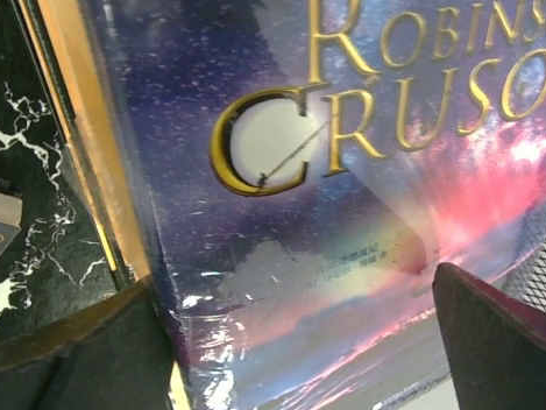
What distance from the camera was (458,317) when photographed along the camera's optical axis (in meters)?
0.120

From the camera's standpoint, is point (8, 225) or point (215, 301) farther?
point (8, 225)

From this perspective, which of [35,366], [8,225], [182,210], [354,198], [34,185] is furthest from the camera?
[34,185]

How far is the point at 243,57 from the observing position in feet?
0.271

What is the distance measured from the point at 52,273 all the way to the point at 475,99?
32.4 cm

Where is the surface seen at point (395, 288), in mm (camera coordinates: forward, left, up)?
(144, -39, -27)

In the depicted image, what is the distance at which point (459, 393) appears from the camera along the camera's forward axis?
4.68 inches

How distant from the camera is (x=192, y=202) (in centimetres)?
9.4

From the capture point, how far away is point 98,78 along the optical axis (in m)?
0.078

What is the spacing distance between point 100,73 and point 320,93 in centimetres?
4.2

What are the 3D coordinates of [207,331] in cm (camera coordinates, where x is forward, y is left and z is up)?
(11.5, 1.6, -3.1)

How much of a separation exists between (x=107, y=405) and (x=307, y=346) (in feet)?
0.201

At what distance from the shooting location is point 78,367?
0.084 meters

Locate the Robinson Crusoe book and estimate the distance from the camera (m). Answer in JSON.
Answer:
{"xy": [381, 158], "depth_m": 0.112}

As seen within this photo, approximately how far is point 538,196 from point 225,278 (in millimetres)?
118

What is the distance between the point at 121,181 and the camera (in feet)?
0.299

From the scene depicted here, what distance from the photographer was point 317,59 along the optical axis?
90 millimetres

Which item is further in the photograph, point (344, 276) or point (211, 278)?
point (344, 276)
